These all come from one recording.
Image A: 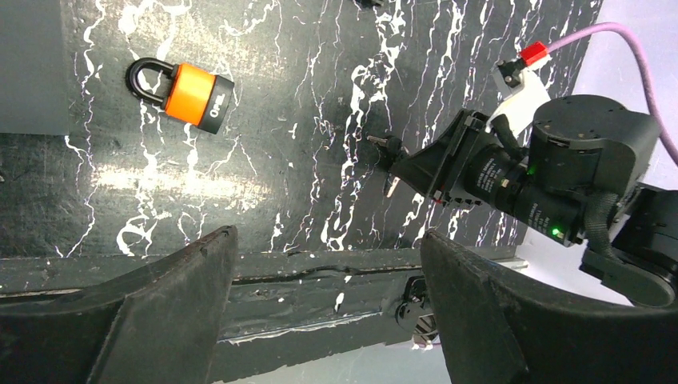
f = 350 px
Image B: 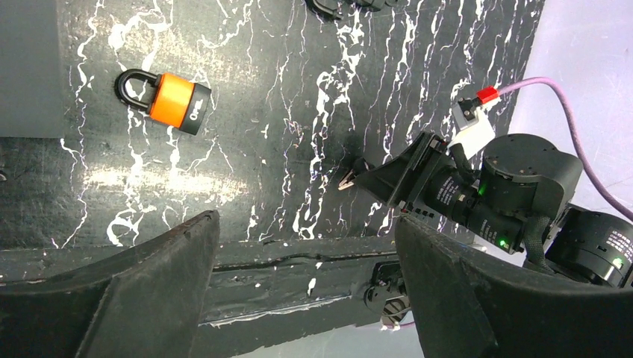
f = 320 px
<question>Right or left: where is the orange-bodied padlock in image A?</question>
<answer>left</answer>
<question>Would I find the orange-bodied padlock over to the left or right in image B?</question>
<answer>left</answer>
